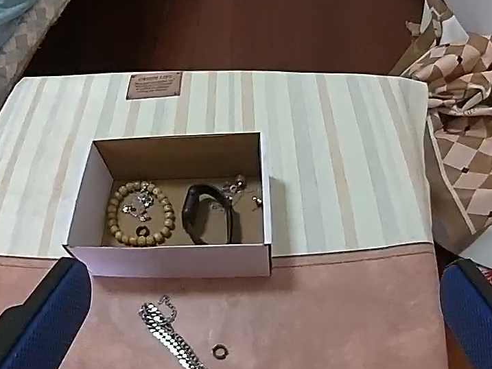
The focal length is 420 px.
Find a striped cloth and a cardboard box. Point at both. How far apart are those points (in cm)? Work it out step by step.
Striped cloth: pixel (342, 137), depth ~ 48.7 cm
Cardboard box: pixel (173, 162), depth ~ 43.2 cm
Difference in the image plane ~ 18.6 cm
Depth difference = 48.7 - 43.2 = 5.5 cm
Straight-line distance = sqrt(difference in the image plane**2 + depth difference**2) = sqrt(18.6**2 + 5.5**2) = 19.4 cm
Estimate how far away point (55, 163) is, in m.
0.48
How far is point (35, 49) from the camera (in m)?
0.73
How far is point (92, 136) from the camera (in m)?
0.50
